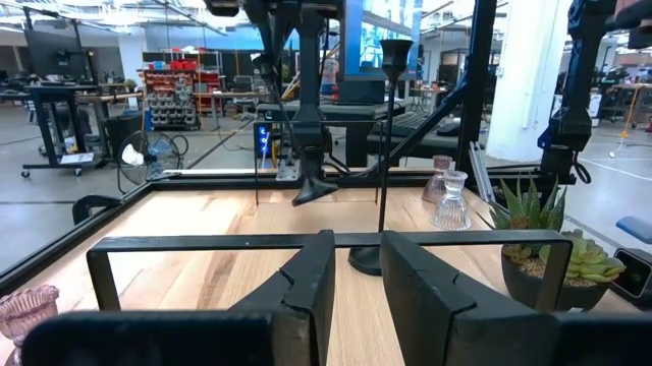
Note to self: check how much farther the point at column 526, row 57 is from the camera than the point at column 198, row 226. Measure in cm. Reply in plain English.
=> Seen from the camera, the point at column 526, row 57 lies further off than the point at column 198, row 226 by about 233.5 centimetres.
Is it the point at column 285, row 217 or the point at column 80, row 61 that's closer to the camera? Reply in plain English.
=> Comparing the point at column 285, row 217 and the point at column 80, row 61, the smaller distance from the camera belongs to the point at column 285, row 217.
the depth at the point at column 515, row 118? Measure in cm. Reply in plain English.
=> The distance from the camera to the point at column 515, row 118 comes out to 297.6 centimetres.
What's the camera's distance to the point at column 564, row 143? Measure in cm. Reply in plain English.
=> Along the camera's viewing axis, the point at column 564, row 143 is 56.6 centimetres out.
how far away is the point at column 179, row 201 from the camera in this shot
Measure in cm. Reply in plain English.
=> The camera is separated from the point at column 179, row 201 by 55.9 centimetres.
